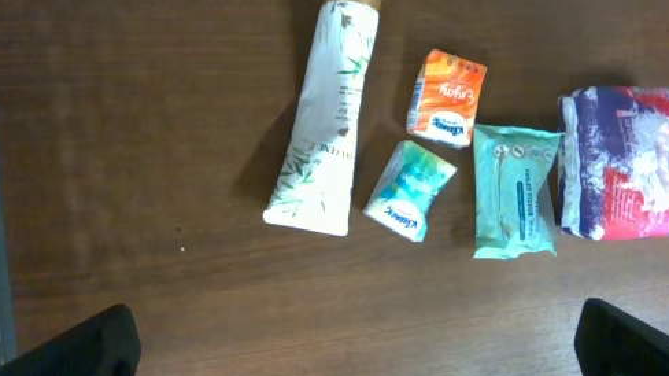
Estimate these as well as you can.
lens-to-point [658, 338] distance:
7.3 cm
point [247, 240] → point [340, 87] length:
14.8 cm
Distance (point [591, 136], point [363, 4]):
22.6 cm
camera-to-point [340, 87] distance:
34.5 cm
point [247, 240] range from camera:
37.8 cm
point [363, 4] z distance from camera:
34.3 cm
